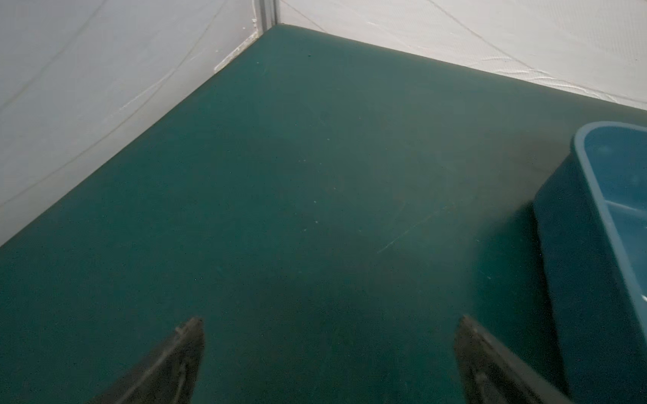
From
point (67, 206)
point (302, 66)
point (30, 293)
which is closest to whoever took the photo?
point (30, 293)

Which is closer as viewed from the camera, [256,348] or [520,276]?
[256,348]

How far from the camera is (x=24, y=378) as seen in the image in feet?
0.466

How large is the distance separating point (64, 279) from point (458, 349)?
231mm

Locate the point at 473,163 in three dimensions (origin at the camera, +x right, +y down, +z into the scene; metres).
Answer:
(0.147, -0.036, 0.246)

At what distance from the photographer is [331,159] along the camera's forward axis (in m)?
0.241

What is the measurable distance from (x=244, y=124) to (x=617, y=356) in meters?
0.295

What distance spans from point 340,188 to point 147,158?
0.176 metres

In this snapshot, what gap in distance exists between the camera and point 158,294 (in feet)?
0.551

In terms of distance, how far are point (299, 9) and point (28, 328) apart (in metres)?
0.462

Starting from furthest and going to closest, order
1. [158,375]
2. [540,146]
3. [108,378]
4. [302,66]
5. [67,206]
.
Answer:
[302,66], [540,146], [67,206], [108,378], [158,375]

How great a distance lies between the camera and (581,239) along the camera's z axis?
146 mm

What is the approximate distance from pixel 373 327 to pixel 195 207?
0.513 feet

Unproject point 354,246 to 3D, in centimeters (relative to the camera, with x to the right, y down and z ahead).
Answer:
(2.3, 3.0, 19.2)

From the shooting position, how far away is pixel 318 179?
0.744 feet

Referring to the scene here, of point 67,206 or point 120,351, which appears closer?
point 120,351

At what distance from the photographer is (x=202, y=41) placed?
32.2cm

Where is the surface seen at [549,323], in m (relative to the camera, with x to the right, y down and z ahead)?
(0.145, 0.072, 0.165)

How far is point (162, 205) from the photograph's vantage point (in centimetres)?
20.5

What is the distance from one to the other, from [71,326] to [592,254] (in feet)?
0.972

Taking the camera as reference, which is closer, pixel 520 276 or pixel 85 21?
pixel 520 276

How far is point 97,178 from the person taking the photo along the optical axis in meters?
0.217

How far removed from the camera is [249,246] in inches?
7.45
